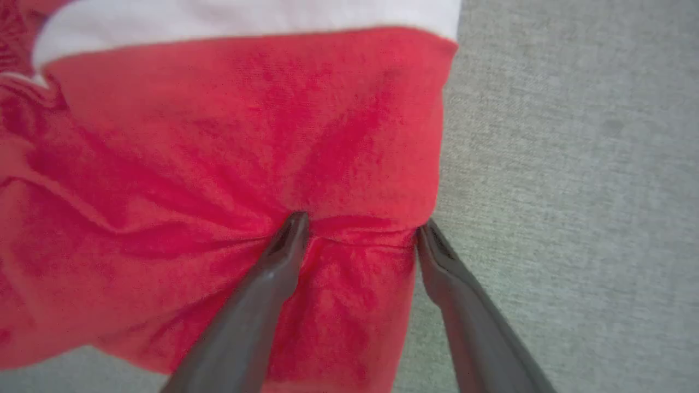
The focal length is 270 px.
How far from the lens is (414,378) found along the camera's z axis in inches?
3.86

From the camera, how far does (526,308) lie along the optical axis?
0.09 metres

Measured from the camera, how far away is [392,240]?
0.10m

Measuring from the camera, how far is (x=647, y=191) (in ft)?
0.30

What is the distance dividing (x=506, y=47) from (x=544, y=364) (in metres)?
0.11

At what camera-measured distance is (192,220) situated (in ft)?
0.32

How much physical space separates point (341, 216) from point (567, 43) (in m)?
0.10

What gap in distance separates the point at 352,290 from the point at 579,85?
10.8cm

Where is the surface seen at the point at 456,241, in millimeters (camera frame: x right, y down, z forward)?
(38, 16, 95)

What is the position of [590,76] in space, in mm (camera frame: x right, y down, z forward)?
(85, -42, 93)

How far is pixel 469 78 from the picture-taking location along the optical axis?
0.311 ft

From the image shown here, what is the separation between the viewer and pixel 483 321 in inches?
2.48

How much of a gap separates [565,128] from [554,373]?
8.7 cm

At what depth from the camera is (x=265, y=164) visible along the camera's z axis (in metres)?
0.10

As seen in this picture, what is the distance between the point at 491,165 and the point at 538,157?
16mm

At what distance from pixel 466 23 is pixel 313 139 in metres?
0.07

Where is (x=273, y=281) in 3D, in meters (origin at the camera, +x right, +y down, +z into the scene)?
(-0.021, 0.024, 0.075)

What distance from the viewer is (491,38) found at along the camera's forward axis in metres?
0.10
